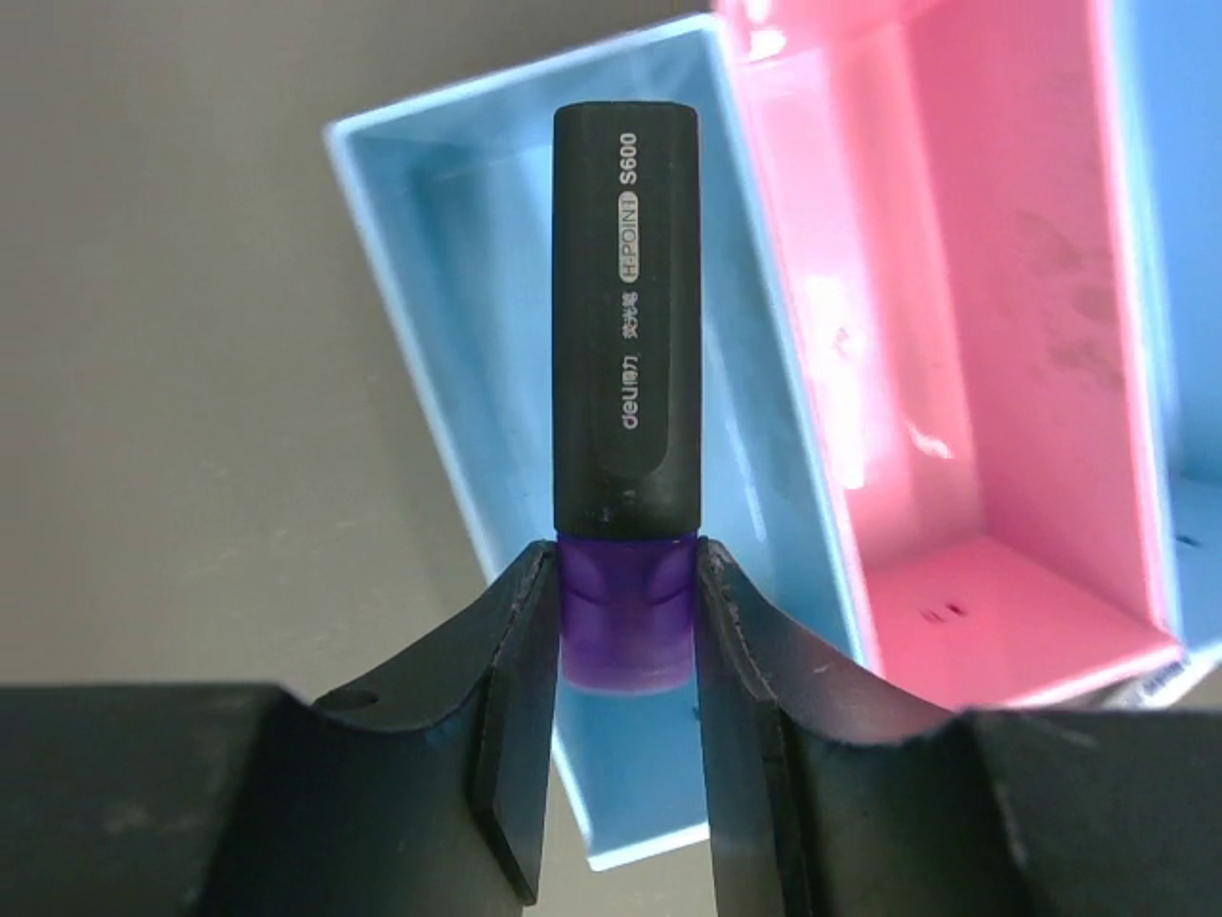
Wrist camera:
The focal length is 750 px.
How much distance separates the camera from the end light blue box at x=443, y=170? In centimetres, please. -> 19.5cm
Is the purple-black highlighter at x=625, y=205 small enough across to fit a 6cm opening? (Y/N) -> Y
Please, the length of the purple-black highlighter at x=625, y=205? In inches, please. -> 4.0in
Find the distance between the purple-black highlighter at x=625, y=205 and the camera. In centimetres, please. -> 12.1cm
